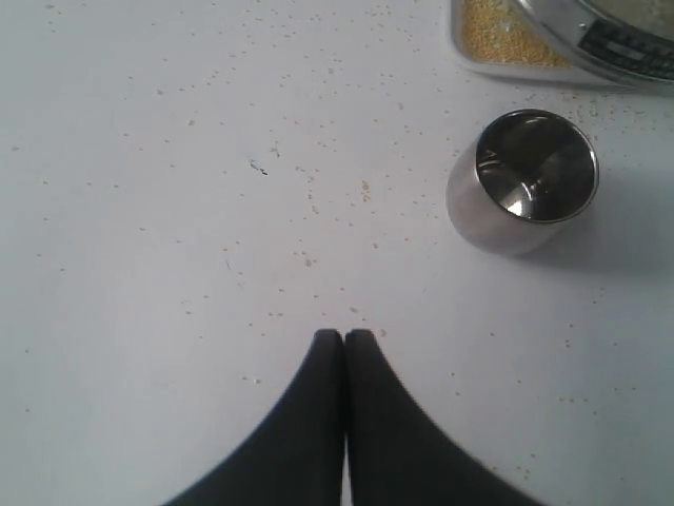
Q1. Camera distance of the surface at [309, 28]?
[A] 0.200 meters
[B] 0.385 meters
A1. B

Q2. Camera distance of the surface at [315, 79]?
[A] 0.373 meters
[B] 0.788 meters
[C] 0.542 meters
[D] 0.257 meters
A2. A

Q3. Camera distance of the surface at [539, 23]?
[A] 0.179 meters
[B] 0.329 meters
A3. B

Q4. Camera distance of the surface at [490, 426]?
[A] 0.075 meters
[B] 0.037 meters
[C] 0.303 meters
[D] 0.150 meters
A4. C

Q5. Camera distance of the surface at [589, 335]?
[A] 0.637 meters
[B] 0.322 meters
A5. B

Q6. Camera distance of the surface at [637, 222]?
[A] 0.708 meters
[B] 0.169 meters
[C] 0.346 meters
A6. C

